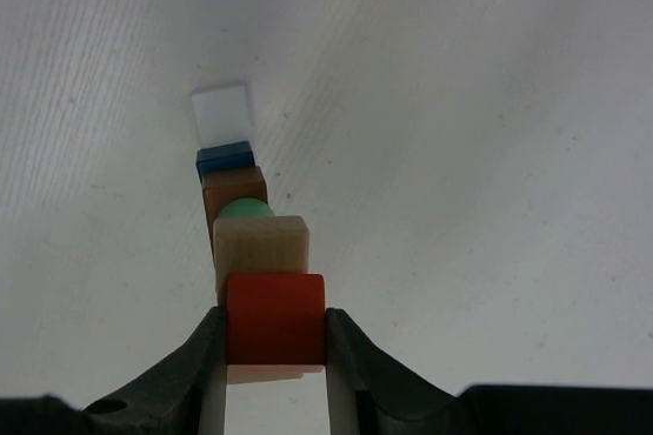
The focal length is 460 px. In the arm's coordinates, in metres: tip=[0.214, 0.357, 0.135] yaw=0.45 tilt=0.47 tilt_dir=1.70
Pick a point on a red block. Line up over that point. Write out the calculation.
Red block: at (274, 316)
Spot straight below the gripper: (281, 305)
Offset right in the image ~ -0.004 m
Offset up in the image ~ 0.003 m
Image right, in the arm's axes = (cos(yaw), sin(yaw)) = (cos(0.45), sin(0.45)) = (0.900, 0.435)
Image up, in the arm's axes = (-sin(yaw), cos(yaw)) = (-0.435, 0.900)
Move = offset right * image right + offset up * image up = -0.004 * (0.900, 0.435) + 0.003 * (-0.435, 0.900) = (-0.005, 0.001) m
Goal = tip + move = (0.214, 0.357) + (-0.005, 0.001) = (0.209, 0.358) m
Distance to move = sqrt((-0.005)**2 + 0.001**2) = 0.005 m
Lined up already (within 0.02 m)? 0.005 < 0.02, so yes
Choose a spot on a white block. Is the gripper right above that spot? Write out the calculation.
White block: at (222, 109)
Spot straight below the gripper: (281, 305)
Offset right in the image ~ -0.013 m
Offset up in the image ~ 0.041 m
Image right, in the arm's axes = (cos(yaw), sin(yaw)) = (cos(0.45), sin(0.45)) = (0.900, 0.435)
Image up, in the arm's axes = (-sin(yaw), cos(yaw)) = (-0.435, 0.900)
Move = offset right * image right + offset up * image up = -0.013 * (0.900, 0.435) + 0.041 * (-0.435, 0.900) = (-0.030, 0.031) m
Goal = tip + move = (0.214, 0.357) + (-0.030, 0.031) = (0.184, 0.388) m
Distance to move = sqrt((-0.030)**2 + 0.031**2) = 0.043 m
Lined up (within 0.02 m)? 0.043 >= 0.02, so no
